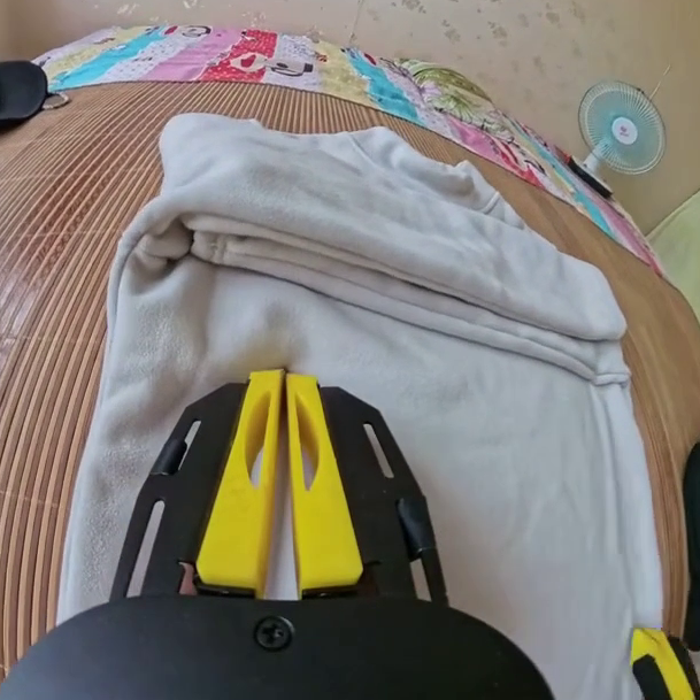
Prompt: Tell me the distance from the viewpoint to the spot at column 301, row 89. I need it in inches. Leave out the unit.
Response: 23.1

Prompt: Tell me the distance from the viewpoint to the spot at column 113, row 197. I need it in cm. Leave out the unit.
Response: 25.7

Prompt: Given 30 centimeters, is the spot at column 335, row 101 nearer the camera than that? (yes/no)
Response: No

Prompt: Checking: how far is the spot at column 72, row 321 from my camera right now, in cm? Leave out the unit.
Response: 18.0

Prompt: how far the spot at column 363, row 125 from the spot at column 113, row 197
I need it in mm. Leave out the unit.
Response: 469

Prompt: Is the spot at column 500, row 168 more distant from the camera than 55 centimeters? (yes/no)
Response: Yes

